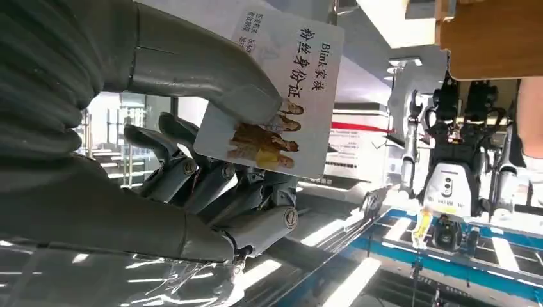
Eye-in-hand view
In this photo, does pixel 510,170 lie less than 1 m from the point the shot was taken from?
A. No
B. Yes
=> A
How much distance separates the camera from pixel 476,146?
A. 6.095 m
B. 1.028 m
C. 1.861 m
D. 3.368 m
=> C
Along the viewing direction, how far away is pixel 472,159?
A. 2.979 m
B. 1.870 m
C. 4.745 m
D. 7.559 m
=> B
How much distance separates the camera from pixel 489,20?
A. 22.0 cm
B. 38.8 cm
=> A
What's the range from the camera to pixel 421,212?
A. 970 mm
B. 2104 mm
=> B
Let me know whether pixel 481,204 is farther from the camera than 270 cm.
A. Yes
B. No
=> B
